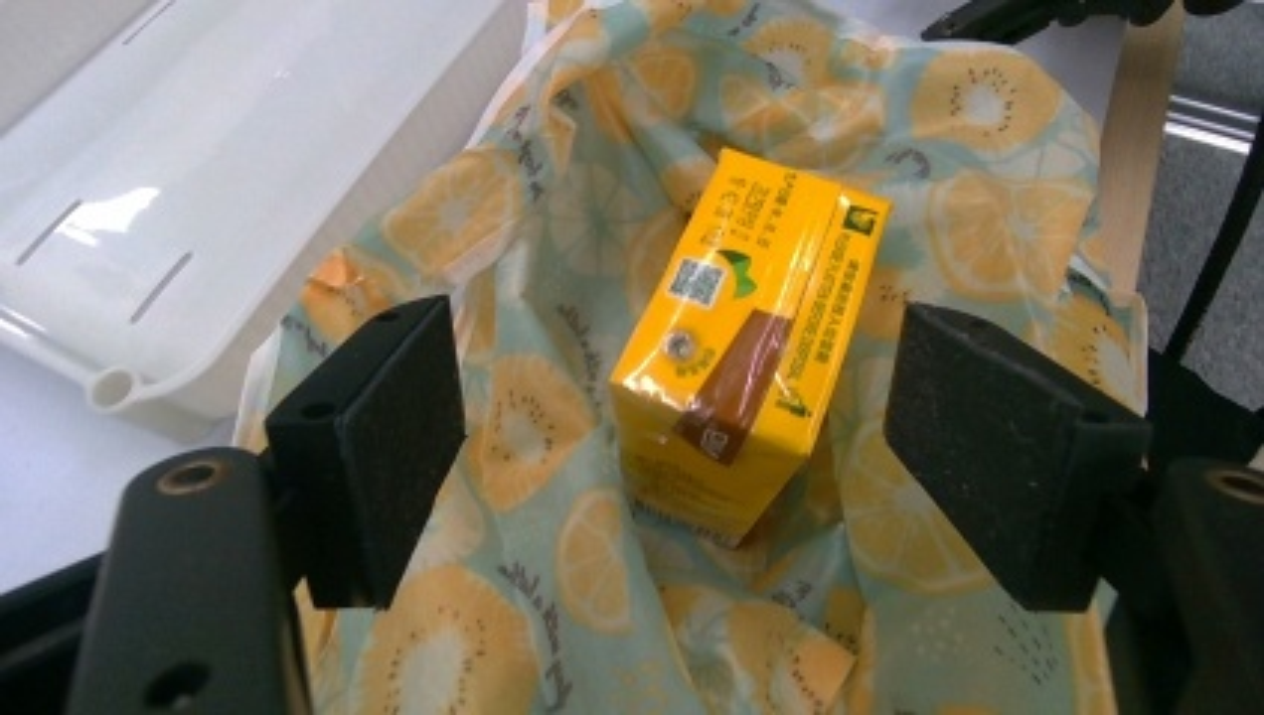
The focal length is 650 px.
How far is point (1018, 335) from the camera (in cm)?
15.1
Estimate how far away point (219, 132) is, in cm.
29.2
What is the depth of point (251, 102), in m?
0.299
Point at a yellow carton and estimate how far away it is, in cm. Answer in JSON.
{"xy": [755, 338], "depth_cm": 12.5}
